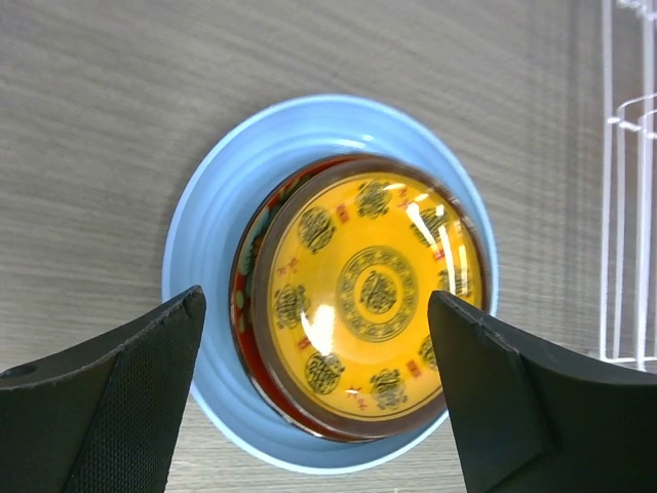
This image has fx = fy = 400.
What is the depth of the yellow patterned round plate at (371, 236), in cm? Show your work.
Actual span ≈ 14.8 cm
Opposite edges: (314, 419), (419, 170)
Span in the image = √((419 − 314)² + (419 − 170)²) = 270 px
Depth = focal length × actual span / span in the image = 400 × 14.8 / 270 = 21.9 cm
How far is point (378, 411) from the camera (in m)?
0.220
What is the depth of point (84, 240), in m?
0.187
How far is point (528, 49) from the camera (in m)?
0.320
